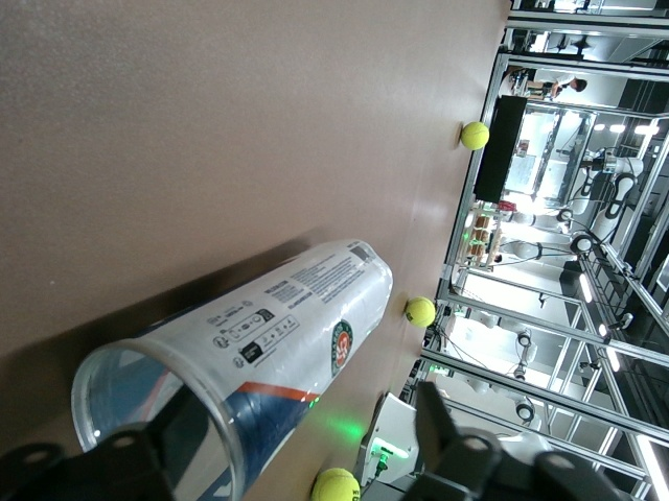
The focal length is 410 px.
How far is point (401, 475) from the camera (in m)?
0.90
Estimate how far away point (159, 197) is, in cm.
16.5
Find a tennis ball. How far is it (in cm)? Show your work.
Location: (336, 484)
Edge pixels: (315, 484), (359, 484)
Apparent size = 359 - 315 = 44 px
Real size ≈ 6.0 cm
Distance from the camera = focal length * real size / apparent size = 410 * 6.0 / 44 = 55.9 cm
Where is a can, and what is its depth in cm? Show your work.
Location: (256, 352)
Edge pixels: (209, 301), (278, 449)
Apparent size = sqrt((278 - 209)^2 + (449 - 301)^2) = 163 px
Real size ≈ 6.5 cm
Distance from the camera = focal length * real size / apparent size = 410 * 6.5 / 163 = 16.3 cm
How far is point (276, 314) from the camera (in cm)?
17.7
